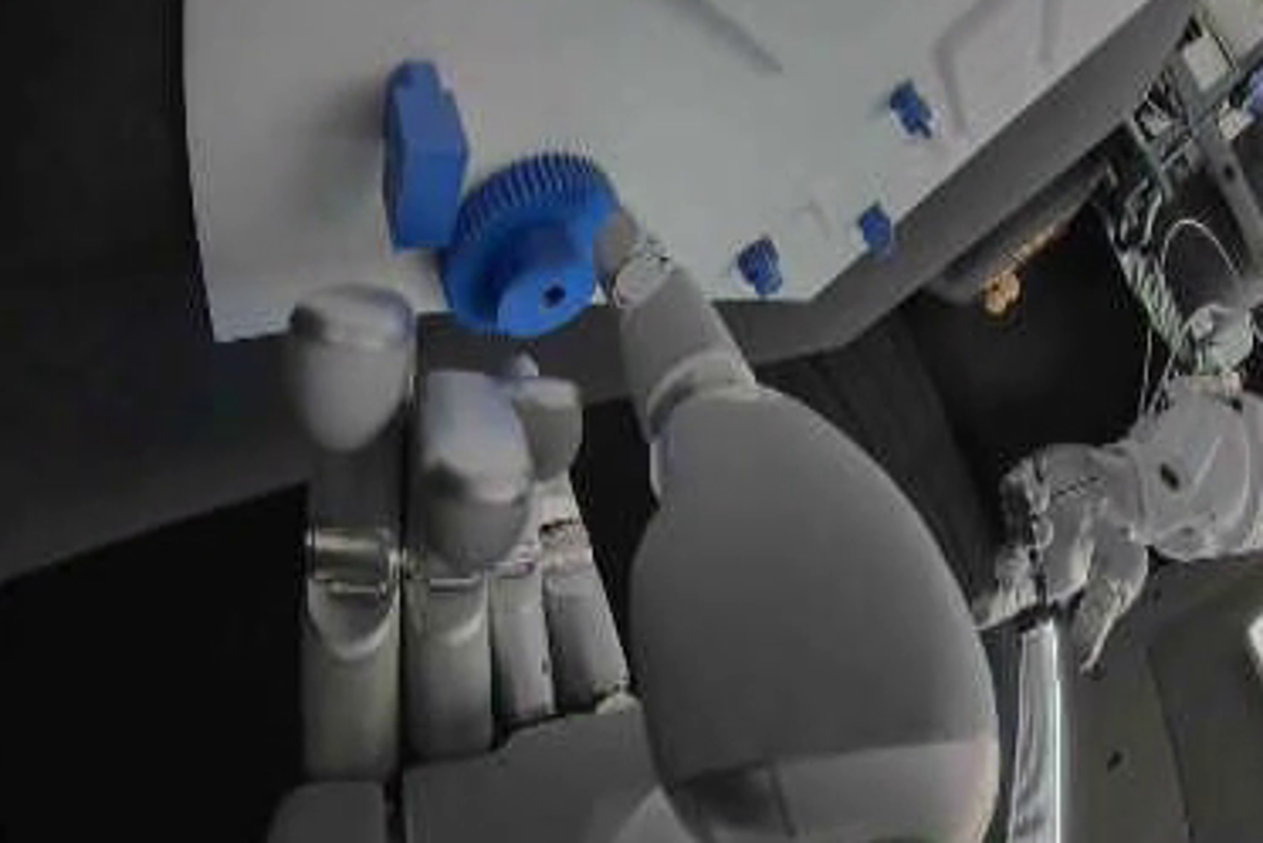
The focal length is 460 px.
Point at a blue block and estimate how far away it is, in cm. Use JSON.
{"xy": [424, 154], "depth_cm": 6.6}
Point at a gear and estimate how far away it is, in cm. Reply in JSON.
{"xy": [533, 242], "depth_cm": 11.9}
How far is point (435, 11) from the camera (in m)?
0.067
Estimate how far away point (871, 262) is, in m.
0.380
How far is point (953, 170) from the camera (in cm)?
25.5
